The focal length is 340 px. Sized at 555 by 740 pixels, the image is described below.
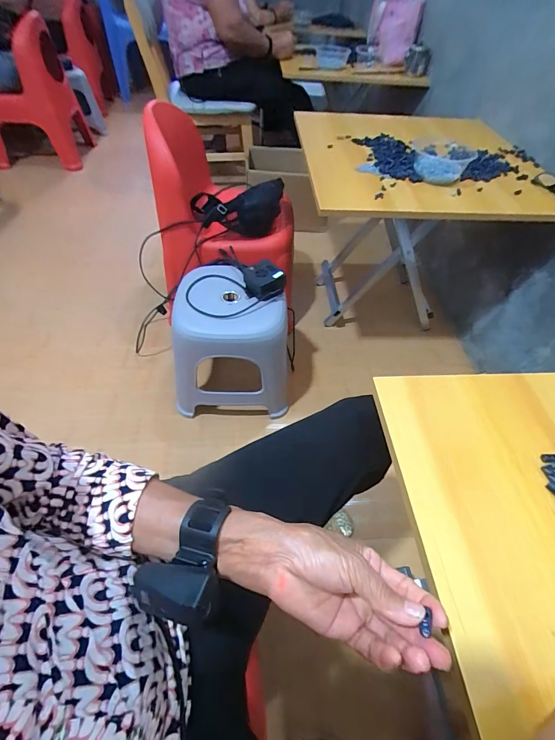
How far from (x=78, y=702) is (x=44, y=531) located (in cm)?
13.4

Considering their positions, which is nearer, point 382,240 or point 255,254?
point 255,254

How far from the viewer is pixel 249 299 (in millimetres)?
793

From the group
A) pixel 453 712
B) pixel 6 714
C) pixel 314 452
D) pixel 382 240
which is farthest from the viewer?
pixel 382 240

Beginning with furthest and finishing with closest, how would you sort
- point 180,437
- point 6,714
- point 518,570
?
1. point 180,437
2. point 518,570
3. point 6,714

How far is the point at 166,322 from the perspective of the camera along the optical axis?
115.8 cm

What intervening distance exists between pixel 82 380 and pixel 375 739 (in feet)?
3.505

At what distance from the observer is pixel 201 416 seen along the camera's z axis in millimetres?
949

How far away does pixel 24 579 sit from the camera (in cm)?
25.3

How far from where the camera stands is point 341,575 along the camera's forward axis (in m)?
0.253

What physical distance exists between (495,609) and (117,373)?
3.358ft

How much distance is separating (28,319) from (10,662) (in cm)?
129.6

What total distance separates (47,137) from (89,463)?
2.286 m

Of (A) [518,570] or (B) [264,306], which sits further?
(B) [264,306]

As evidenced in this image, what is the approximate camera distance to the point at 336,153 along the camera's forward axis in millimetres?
899

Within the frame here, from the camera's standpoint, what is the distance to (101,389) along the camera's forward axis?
3.291 feet

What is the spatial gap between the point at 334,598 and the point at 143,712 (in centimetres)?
16.4

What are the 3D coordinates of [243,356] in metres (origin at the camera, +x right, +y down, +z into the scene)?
(-0.078, -0.030, 0.774)

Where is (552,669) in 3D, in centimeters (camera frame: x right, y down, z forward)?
(20.6, 22.4, 25.6)

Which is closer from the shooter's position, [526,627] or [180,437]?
[526,627]

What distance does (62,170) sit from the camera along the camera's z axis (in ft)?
6.323

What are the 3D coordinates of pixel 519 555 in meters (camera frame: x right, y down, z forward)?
(0.219, 0.167, 0.309)

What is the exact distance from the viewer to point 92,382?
1037mm
